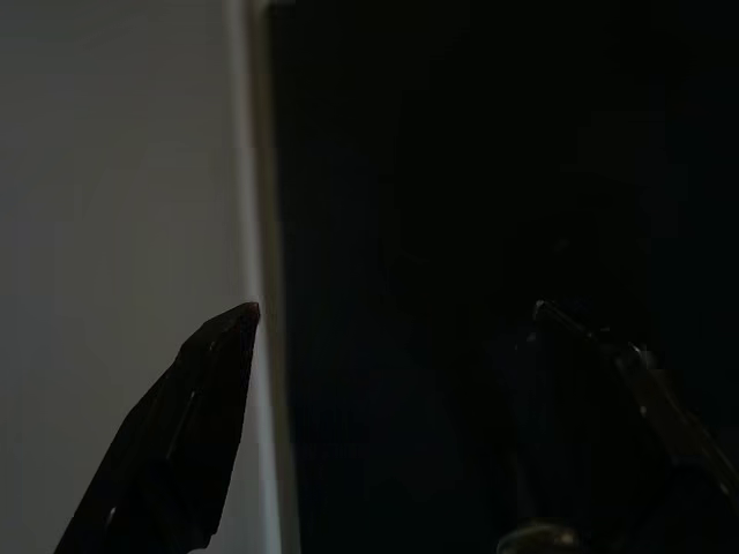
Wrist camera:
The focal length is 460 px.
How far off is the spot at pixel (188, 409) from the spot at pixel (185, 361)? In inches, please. Close to 0.5 in.
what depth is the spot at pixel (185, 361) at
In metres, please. Around 0.085 m.
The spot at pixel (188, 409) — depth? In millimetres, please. Around 73 mm.
